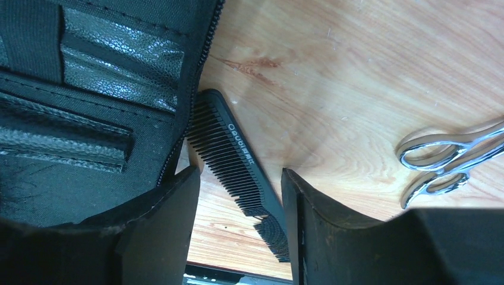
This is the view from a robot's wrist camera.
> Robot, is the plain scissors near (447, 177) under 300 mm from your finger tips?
yes
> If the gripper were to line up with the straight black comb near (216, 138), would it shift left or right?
left
